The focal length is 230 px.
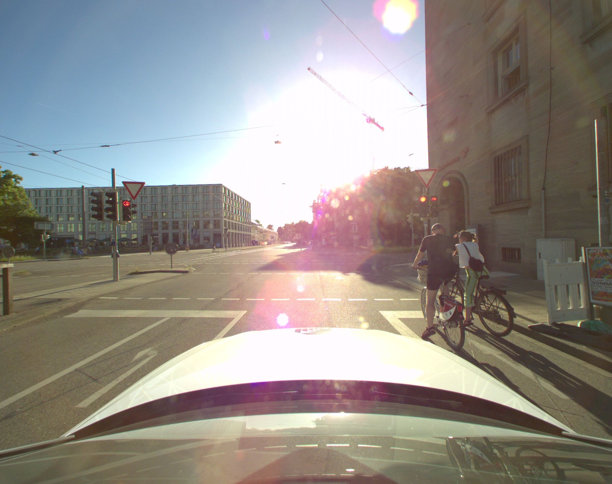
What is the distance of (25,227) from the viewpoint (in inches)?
1460

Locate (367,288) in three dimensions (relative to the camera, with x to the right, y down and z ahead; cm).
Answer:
(191, 160, 769)

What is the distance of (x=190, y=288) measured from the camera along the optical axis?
25.5ft

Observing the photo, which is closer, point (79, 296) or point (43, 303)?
point (43, 303)

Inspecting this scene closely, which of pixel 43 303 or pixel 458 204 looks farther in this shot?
pixel 458 204

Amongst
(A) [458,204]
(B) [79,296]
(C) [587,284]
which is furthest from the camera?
(A) [458,204]

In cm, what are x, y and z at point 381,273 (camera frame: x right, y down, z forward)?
(355, 161, 1141)

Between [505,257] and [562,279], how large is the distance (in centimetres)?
644

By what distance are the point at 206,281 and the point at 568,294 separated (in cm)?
990

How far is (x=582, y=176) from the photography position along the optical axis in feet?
20.6

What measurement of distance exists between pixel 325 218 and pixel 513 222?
1509 inches

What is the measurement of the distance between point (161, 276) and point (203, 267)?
4.12m

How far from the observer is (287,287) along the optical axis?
785cm

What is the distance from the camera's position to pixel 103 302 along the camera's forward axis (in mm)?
6000

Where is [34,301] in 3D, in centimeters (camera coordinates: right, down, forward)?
(-728, 159, 604)

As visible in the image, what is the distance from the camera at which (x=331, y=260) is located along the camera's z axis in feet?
62.4

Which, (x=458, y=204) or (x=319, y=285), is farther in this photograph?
(x=458, y=204)

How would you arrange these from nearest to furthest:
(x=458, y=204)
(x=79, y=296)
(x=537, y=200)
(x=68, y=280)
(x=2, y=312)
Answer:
(x=2, y=312) < (x=79, y=296) < (x=537, y=200) < (x=68, y=280) < (x=458, y=204)

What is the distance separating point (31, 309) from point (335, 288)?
24.7ft

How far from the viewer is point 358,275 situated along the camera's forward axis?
35.0 ft

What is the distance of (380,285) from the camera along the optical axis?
822cm

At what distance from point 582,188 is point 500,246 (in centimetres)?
327

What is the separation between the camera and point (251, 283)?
859 centimetres
